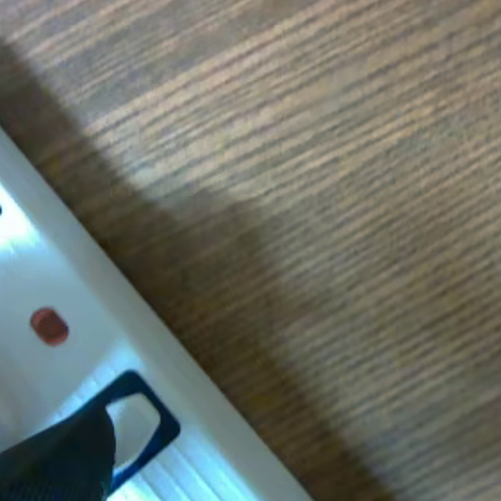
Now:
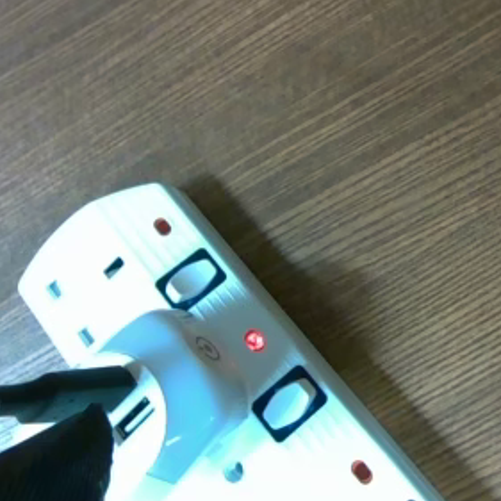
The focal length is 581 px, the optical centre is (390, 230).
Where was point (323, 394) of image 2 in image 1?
[174, 422]
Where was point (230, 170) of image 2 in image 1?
[19, 36]
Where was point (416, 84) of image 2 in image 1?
out of view
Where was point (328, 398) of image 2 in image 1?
[184, 428]
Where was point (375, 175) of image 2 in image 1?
[264, 51]
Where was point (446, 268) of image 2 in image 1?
[380, 207]
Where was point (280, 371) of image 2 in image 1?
[96, 381]
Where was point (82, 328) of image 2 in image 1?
out of view
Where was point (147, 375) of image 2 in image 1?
out of view
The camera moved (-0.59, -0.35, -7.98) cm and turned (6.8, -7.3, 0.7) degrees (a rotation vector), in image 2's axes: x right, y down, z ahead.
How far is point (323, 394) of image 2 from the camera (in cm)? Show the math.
In image 1: (174, 422)
Lens distortion: small
With the camera's turn undone = (174, 422) rotated by (-6.8, 7.3, -0.7) degrees = (250, 495)
Disparity in y = 495 − 394 = 101 px
Pixels from centre = 495 − 230 = 265 px
Depth = (focal length × move down − pixels from centre × move ahead) / disparity = (581 × (-0.35) − 265 × (-7.98)) / 101 = (-203.35 − (-2114.7)) / 101 = 1911.35 / 101 = 18.9 cm
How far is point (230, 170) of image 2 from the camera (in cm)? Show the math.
In image 1: (19, 36)
Lens distortion: too large to triangulate
Estimated depth ≈ 22.7 cm
